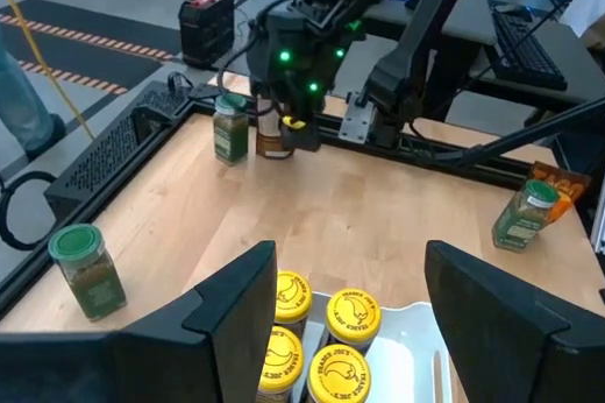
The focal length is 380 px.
Zoomed in at the bottom of this image and scrolling up, which of the lid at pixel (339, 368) or the green-lidded jar at pixel (80, 255) comes into view first?
Answer: the lid
If the lid were shoved sideways into the green-lidded jar at pixel (80, 255), which side of the lid would take the hit, right or left, as the camera sees it?
Answer: left
To shift a zoomed-in viewing window from the lid over to the green-lidded jar at pixel (80, 255), would the window move left or right?
Answer: left
